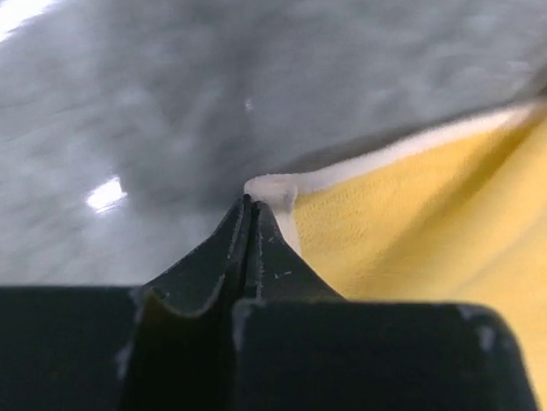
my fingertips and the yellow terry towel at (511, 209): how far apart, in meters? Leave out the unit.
0.100
